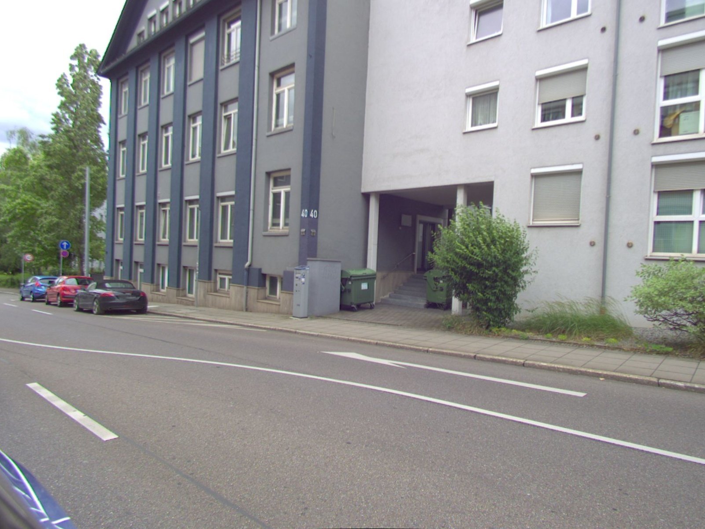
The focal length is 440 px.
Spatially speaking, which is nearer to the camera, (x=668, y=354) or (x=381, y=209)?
(x=668, y=354)

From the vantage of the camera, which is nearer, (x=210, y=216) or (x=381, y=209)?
(x=381, y=209)

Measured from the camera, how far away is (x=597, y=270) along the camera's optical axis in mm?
11128

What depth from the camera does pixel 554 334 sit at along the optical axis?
1001 cm

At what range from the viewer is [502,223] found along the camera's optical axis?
10527 millimetres

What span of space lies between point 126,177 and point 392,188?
59.3 ft

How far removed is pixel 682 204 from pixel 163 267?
22.4m

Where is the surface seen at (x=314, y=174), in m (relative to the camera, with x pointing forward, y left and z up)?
(15.17, 1.28, 3.00)

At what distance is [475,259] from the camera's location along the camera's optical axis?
33.6 ft

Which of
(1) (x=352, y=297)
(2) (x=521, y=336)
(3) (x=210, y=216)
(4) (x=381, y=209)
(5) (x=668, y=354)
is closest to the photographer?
(5) (x=668, y=354)

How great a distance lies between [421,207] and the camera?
20.0 meters

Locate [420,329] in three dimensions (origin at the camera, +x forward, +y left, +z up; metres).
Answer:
(11.63, -1.82, -1.70)

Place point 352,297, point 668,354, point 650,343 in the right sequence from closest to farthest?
point 668,354
point 650,343
point 352,297

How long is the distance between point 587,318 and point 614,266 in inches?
78.6

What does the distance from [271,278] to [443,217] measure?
919 centimetres

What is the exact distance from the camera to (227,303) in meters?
18.4

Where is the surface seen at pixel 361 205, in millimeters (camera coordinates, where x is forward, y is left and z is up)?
(17093, -385, 2247)

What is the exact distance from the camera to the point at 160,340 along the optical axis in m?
10.4

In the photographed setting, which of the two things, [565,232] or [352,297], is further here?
[352,297]

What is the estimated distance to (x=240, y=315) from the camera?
16.7 metres

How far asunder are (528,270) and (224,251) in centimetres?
1245

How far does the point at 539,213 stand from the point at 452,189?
4.29 metres

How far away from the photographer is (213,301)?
19248 millimetres
